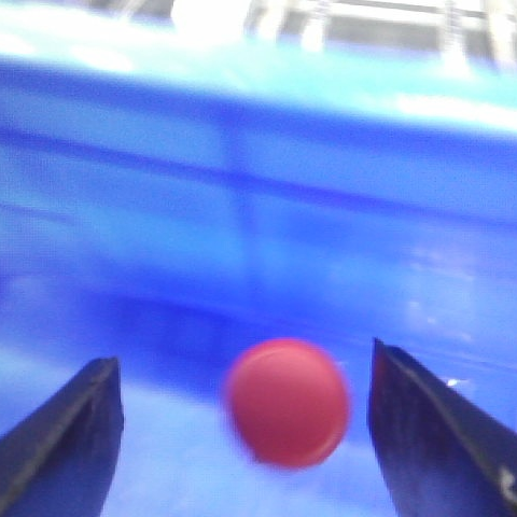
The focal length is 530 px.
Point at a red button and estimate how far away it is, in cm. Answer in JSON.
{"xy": [287, 393], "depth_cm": 17.4}
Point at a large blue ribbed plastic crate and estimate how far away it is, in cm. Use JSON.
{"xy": [159, 199], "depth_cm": 17.1}
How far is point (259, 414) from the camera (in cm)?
17.3
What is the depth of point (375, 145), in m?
0.12
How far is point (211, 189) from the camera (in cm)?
15.6
